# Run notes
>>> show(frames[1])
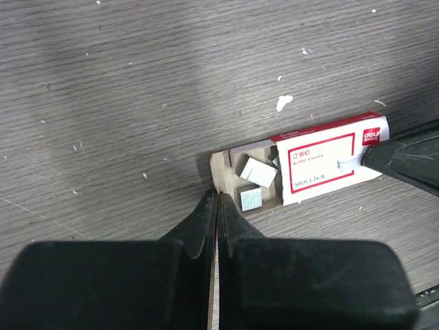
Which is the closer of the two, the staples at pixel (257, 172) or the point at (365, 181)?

The staples at pixel (257, 172).

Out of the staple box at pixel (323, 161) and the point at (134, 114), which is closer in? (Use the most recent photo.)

The point at (134, 114).

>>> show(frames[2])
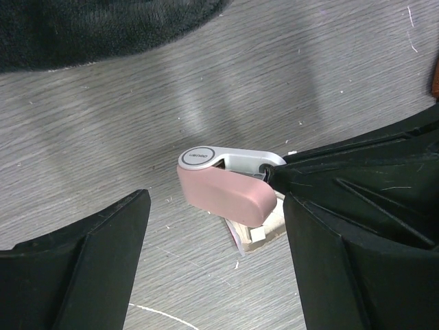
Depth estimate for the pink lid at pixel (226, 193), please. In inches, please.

5.5 inches.

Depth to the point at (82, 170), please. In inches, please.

7.5 inches.

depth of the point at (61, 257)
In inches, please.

2.6 inches.

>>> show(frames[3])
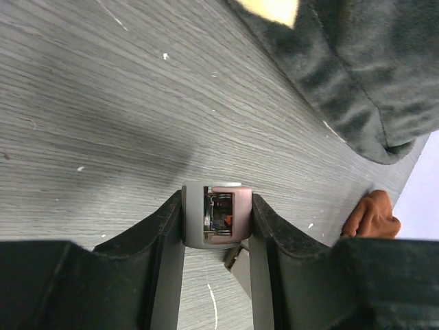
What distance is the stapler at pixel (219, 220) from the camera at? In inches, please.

4.3 inches.

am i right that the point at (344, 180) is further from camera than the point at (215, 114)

Yes.

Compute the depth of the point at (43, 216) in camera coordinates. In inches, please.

5.1 inches.

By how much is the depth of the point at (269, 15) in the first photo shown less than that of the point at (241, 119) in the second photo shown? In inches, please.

3.1 inches.

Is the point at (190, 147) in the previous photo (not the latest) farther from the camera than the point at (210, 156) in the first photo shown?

Yes.

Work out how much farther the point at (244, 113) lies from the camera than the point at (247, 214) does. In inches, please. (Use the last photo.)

3.5 inches.

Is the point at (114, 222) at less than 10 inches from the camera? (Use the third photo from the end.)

Yes.

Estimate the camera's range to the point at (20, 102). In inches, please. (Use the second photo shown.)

6.8 inches.

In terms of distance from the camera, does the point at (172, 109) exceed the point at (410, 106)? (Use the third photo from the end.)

No.

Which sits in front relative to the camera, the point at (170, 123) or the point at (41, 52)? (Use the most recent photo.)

The point at (41, 52).

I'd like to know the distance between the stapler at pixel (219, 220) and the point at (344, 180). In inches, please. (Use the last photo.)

13.5 inches.

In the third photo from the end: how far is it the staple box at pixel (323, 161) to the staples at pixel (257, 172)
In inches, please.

1.5 inches.

